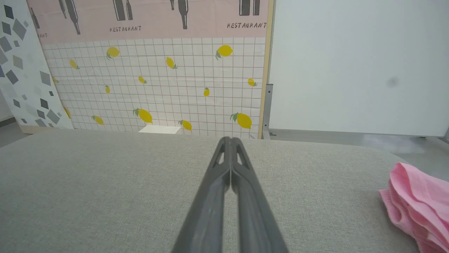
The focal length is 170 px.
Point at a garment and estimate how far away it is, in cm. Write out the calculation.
Position in the image: (415, 198)
Endpoints: (414, 166), (414, 238)
Size in pixels = 238 − 166 = 72 px
True size ≈ 9.2 cm
Distance from the camera = focal length × true size ÷ size in pixels = 170 × 9.2 ÷ 72 = 21.7 cm
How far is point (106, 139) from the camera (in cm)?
45.3
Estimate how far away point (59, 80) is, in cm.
101.7
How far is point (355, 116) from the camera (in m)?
1.005
